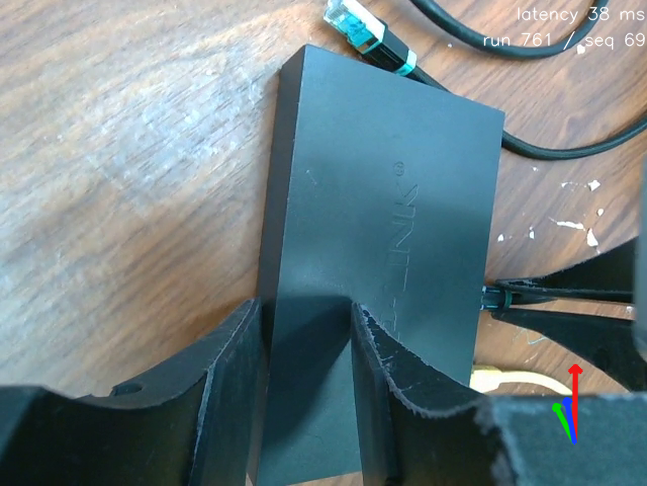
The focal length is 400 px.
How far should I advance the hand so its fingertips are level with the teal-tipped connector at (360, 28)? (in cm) Approx. 8.8 cm
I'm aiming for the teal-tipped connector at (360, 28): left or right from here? Right
